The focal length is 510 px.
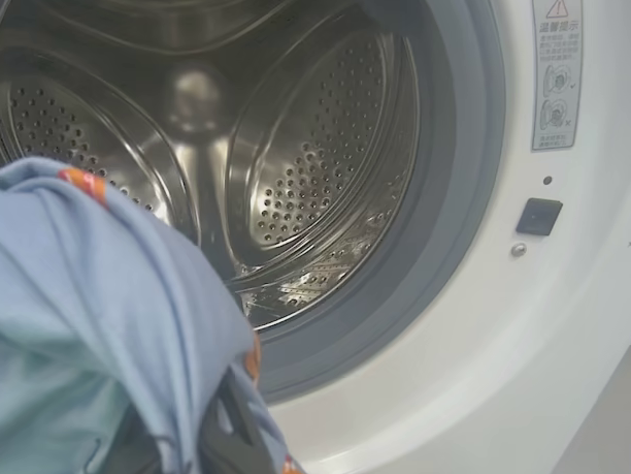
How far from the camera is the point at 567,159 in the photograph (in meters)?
0.34

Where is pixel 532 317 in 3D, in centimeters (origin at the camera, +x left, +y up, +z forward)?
(-14.0, -5.5, 36.4)

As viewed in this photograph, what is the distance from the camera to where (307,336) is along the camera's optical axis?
0.36 metres

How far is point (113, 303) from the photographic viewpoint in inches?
3.18

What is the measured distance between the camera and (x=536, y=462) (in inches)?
16.23

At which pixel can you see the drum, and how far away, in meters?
[202,112], 0.587 meters

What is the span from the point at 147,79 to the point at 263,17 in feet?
0.45

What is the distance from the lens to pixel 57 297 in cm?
8.2

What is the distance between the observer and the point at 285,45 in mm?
569

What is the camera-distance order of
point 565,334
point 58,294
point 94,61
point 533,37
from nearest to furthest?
point 58,294 → point 533,37 → point 565,334 → point 94,61

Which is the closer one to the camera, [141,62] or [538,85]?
[538,85]

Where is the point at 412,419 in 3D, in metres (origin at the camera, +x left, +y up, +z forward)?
(-0.071, -0.134, 0.379)

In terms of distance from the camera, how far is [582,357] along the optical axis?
376mm

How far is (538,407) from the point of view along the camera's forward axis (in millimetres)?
387

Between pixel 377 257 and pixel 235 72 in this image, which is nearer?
pixel 377 257

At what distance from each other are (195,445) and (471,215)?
0.28 m

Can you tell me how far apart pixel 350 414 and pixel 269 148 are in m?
0.34

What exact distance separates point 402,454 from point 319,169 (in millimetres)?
340

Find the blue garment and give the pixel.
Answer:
(7, 360)
